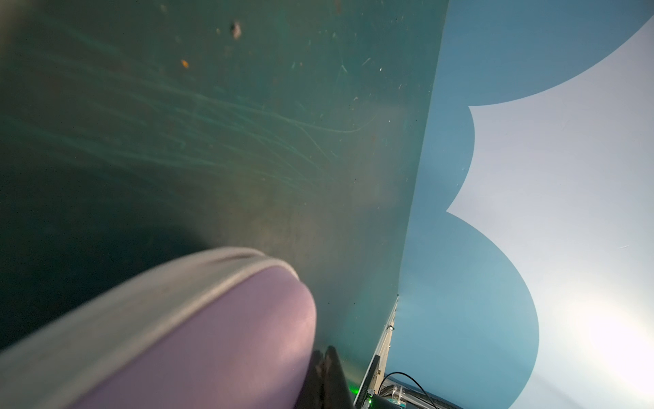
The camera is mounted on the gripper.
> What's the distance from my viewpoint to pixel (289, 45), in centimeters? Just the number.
8.9
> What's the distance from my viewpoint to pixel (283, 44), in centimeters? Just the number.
8.6
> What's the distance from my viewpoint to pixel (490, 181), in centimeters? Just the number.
46.3
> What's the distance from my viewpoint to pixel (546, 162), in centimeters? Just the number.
42.9
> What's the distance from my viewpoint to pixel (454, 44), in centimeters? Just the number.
42.4
